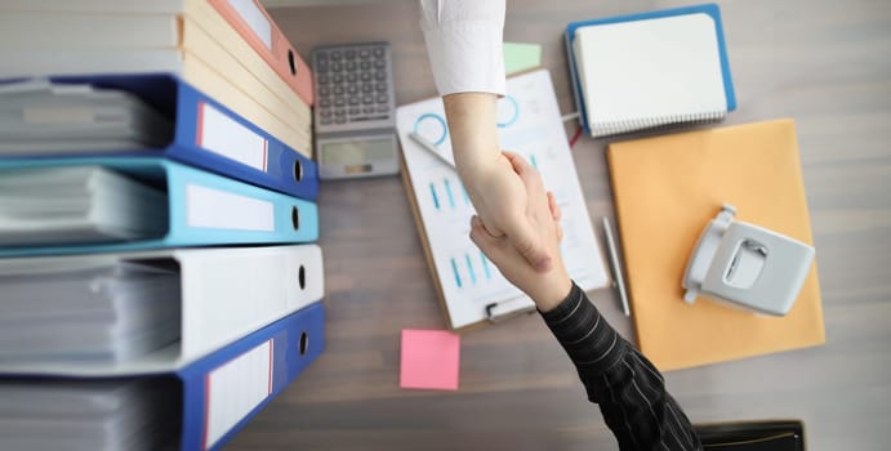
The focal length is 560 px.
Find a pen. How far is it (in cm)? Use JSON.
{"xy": [615, 266], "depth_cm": 74.7}
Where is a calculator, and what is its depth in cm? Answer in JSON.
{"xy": [355, 111], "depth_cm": 73.6}
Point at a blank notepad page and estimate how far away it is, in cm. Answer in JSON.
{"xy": [650, 72], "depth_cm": 72.9}
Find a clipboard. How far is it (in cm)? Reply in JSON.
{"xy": [455, 209], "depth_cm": 74.3}
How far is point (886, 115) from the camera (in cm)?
76.9
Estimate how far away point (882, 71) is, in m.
0.773
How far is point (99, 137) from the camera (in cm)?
42.1
